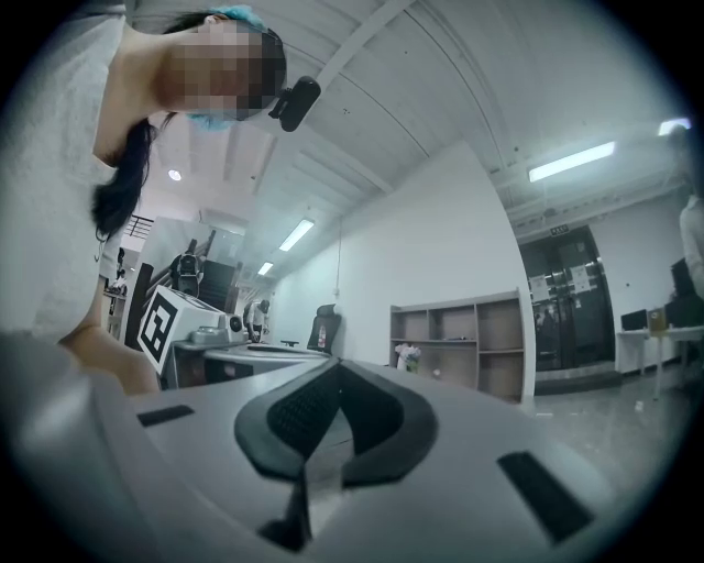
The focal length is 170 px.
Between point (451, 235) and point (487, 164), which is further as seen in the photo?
point (487, 164)

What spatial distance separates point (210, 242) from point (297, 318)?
3335mm

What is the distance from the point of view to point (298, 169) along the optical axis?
1.813m

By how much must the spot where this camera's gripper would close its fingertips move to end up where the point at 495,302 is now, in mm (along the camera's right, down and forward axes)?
(874, 79, 694)

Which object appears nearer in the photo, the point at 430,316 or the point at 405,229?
the point at 430,316

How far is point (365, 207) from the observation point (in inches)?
85.81

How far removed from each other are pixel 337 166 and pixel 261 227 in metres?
1.940

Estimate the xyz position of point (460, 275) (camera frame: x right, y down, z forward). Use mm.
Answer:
(775, -37, 1044)

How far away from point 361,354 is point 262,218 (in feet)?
8.909

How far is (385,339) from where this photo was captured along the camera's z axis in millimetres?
1439

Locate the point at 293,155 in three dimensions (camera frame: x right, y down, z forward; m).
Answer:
(-0.609, -1.340, 1.478)

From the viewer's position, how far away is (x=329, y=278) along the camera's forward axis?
2488mm

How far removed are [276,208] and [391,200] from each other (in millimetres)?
1807

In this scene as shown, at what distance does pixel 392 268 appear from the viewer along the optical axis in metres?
1.576

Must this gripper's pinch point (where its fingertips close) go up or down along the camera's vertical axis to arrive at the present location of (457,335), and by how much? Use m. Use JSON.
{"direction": "down", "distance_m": 0.308}

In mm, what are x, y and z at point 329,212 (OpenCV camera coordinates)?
(-338, -1109, 2580)

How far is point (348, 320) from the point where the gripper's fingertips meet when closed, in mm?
1859

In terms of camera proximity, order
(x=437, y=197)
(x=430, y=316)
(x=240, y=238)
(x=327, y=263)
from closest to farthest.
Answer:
(x=430, y=316) < (x=437, y=197) < (x=327, y=263) < (x=240, y=238)

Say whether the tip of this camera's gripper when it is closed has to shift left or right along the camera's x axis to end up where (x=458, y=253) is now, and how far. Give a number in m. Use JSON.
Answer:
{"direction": "right", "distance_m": 0.798}

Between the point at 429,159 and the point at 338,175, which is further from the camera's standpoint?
the point at 338,175

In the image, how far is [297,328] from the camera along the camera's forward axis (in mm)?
3019

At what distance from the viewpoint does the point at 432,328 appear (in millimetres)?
1016

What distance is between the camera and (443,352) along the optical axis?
3.233ft

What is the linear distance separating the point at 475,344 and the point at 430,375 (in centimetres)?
38.3

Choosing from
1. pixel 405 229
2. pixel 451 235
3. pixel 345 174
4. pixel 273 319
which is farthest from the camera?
pixel 273 319

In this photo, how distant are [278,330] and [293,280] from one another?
4.483 ft

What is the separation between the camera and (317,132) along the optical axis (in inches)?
52.07
